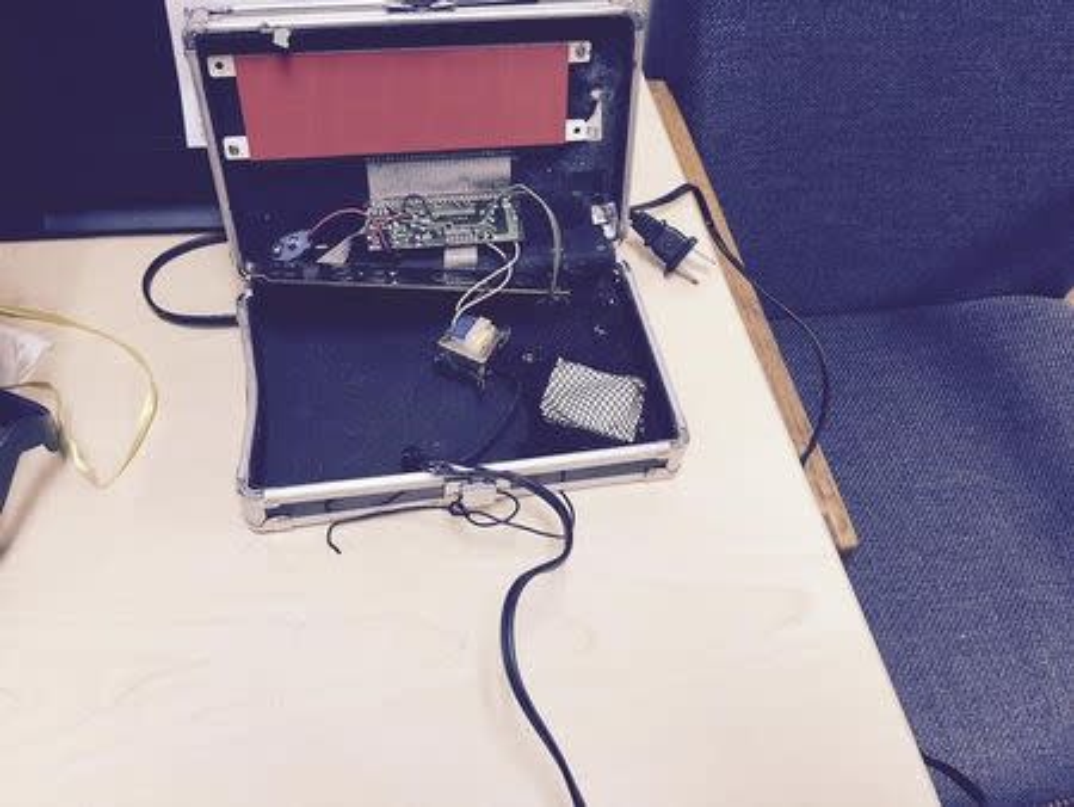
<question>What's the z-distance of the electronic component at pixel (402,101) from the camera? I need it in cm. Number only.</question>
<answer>77.6</answer>
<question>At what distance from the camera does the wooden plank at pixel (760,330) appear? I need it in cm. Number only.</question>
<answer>88.5</answer>
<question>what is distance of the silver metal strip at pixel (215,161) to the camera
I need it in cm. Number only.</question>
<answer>78.0</answer>
